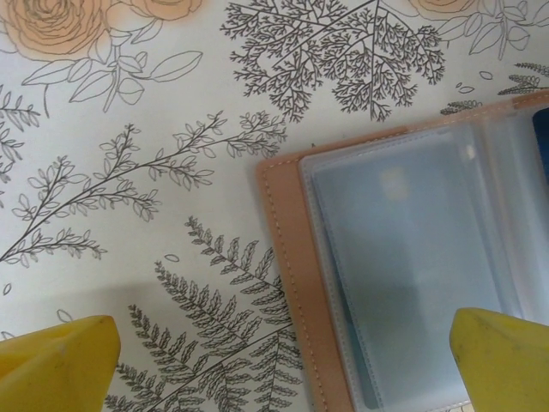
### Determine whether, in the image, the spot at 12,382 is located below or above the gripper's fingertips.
below

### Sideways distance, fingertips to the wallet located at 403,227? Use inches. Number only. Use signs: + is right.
1.8

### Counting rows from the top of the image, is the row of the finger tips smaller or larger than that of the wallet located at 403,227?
larger

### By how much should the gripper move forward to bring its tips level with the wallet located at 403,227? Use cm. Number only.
3.9

